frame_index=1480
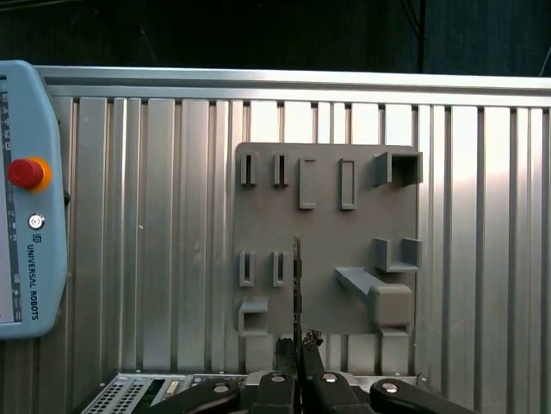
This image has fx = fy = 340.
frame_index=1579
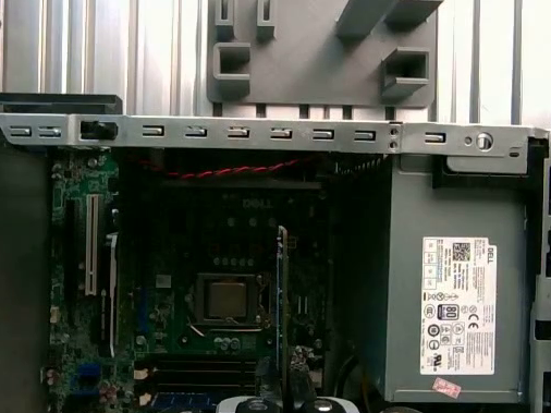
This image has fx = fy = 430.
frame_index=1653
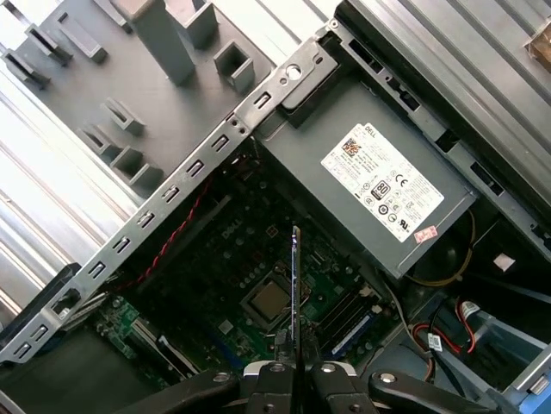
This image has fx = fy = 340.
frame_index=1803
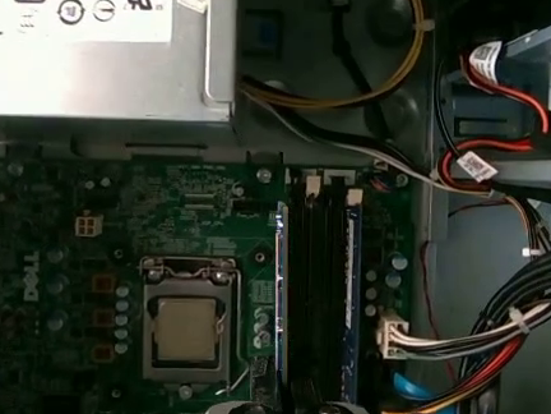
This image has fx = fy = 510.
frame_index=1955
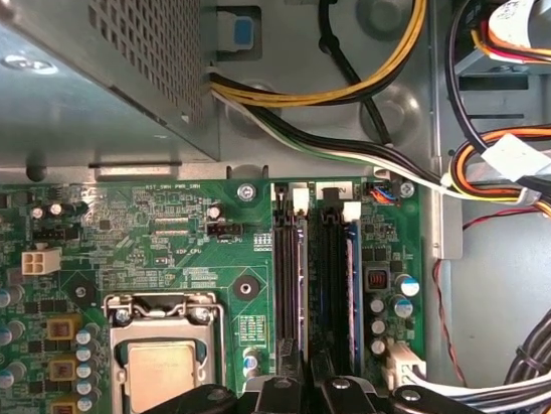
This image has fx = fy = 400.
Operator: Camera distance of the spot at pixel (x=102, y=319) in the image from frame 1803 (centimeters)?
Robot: 26.0 cm
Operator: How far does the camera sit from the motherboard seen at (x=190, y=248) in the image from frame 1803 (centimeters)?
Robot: 26.8 cm
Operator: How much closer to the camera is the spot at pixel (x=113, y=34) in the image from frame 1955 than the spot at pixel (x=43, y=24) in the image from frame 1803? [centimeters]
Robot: 5.3 cm
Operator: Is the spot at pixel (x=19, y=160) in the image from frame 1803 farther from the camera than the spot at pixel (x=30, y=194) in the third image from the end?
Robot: no
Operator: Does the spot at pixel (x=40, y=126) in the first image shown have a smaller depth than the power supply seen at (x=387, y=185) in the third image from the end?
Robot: no
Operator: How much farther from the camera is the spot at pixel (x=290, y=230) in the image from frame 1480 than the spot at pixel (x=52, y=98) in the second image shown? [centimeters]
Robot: 13.9 cm
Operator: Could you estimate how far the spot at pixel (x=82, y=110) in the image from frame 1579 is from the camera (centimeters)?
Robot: 23.6 cm
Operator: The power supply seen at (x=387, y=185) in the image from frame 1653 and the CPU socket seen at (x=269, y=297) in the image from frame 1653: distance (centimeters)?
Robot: 19.3 cm
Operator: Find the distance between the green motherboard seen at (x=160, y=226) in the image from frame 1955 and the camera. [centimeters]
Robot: 18.1 cm
